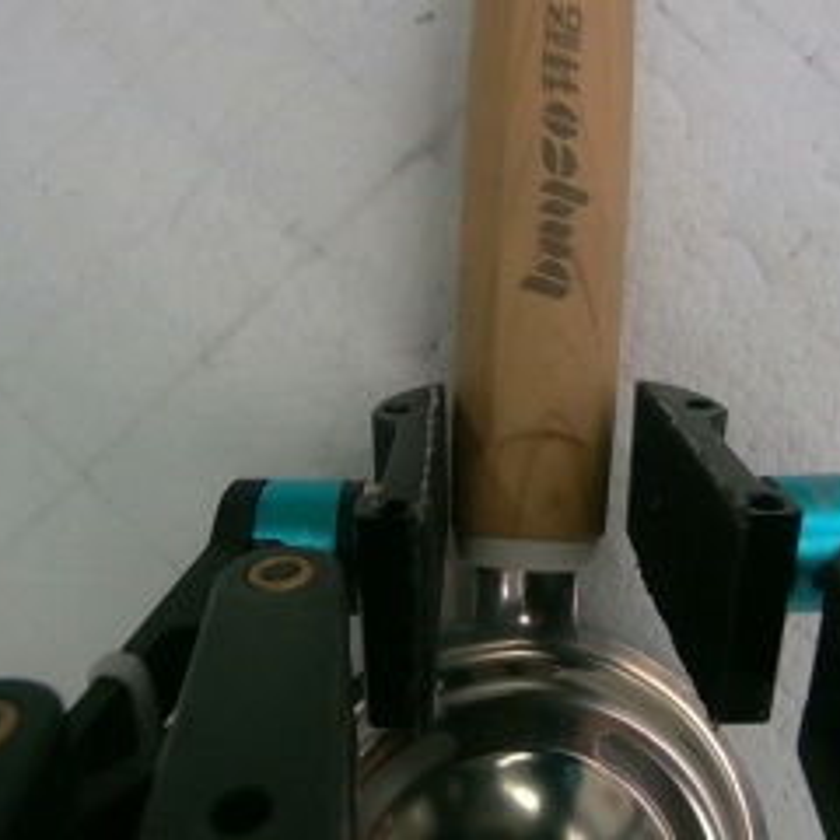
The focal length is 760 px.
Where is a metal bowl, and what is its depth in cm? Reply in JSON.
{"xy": [572, 750], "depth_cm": 8.6}
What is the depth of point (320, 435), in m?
0.113
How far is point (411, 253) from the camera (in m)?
0.117
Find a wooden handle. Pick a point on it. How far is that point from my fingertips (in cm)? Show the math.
Where the fingertips would meet: pixel (521, 463), depth ≈ 11.2 cm
Wooden handle: pixel (551, 43), depth ≈ 8.5 cm
Ahead = object depth - fingertip depth = 8.5 - 11.2 = -2.7 cm
Right of the fingertips ≈ 0.1 cm
Down from the fingertips ≈ -4.8 cm
Straight-line distance = sqrt(ahead^2 + right^2 + down^2) = sqrt((-2.7)^2 + 0.1^2 + (-4.8)^2) = 5.5 cm
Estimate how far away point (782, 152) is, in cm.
12.2
